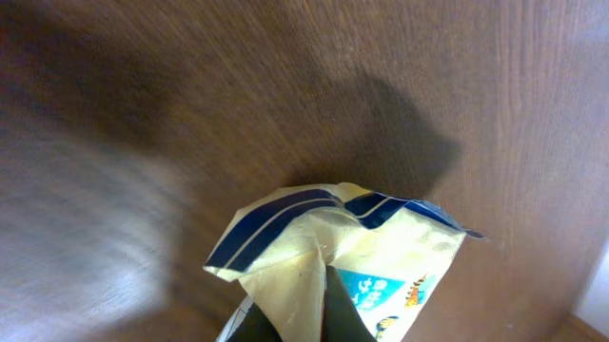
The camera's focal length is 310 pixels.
which nearer the spot at pixel column 389, row 26 vs the spot at pixel column 504, row 45 = The spot at pixel column 389, row 26
depth reading for the spot at pixel column 536, row 155 = 19.4 cm
distance from camera to the spot at pixel column 181, row 311 = 10.8 cm
